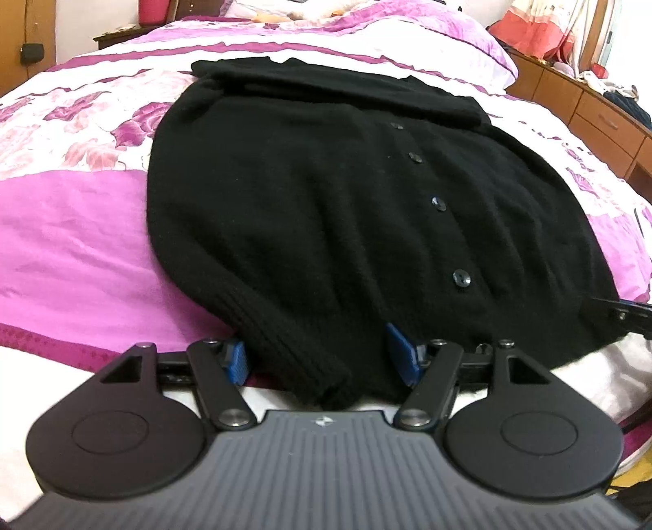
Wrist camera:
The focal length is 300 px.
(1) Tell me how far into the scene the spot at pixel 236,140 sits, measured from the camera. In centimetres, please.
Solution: 20.3 centimetres from the camera.
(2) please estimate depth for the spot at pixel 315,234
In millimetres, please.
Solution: Its depth is about 157 millimetres.
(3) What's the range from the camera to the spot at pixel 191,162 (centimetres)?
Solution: 17.6 centimetres.
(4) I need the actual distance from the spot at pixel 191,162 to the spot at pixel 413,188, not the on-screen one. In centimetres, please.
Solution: Looks like 14.9 centimetres.
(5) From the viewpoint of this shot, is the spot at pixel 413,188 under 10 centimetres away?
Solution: no
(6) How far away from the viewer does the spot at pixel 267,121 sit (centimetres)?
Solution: It's about 23.0 centimetres away.
